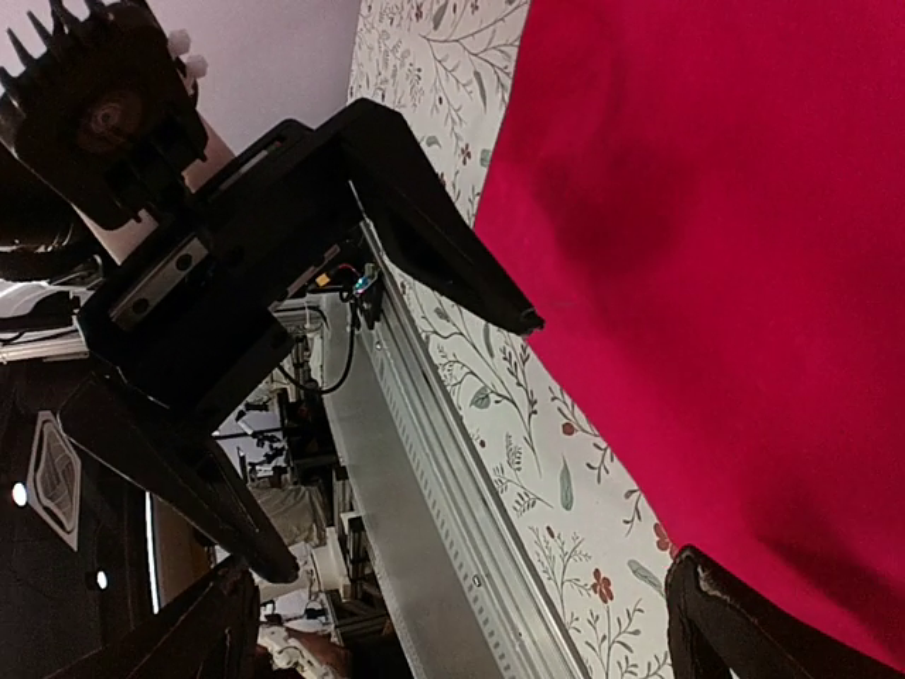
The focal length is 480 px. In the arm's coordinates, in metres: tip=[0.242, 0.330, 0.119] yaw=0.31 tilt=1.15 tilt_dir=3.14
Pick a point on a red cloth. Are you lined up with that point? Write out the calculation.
Red cloth: pixel (693, 205)
Spot straight below the gripper: (730, 475)
Error right in the picture ~ -0.017 m
Error up in the picture ~ 0.083 m
Picture right, in the arm's axes = (cos(yaw), sin(yaw)) = (cos(0.31), sin(0.31)) = (0.952, 0.305)
Picture up, in the arm's axes = (-sin(yaw), cos(yaw)) = (-0.305, 0.952)
Move = error right * picture right + error up * picture up = -0.017 * (0.952, 0.305) + 0.083 * (-0.305, 0.952) = (-0.041, 0.074) m
Target = tip + move = (0.242, 0.330) + (-0.041, 0.074) = (0.201, 0.404) m
Length of the move = sqrt((-0.041)**2 + 0.074**2) = 0.085 m
Lined up (within 0.02 m)? 0.085 >= 0.02, so no
